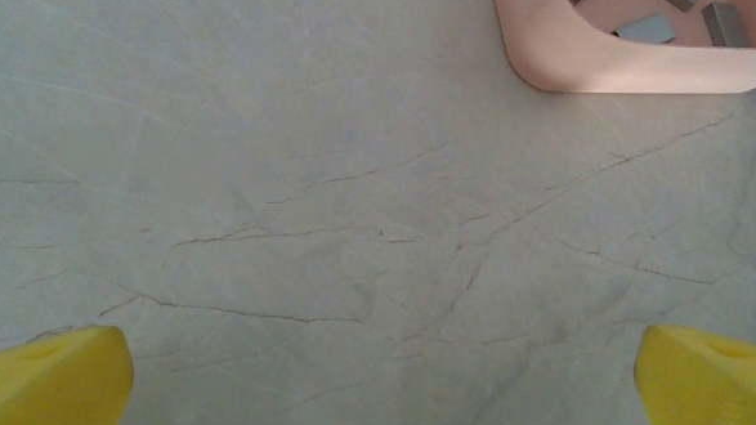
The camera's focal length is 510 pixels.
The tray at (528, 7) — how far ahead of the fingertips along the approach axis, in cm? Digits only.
10.1
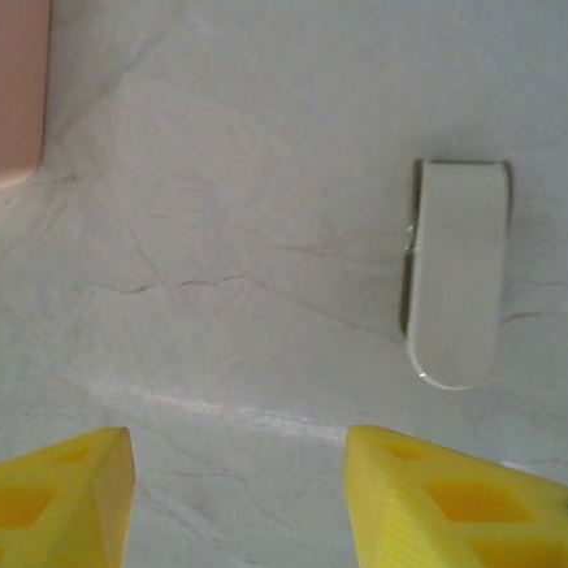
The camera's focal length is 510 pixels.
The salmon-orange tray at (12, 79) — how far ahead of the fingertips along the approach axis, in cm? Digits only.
12.5
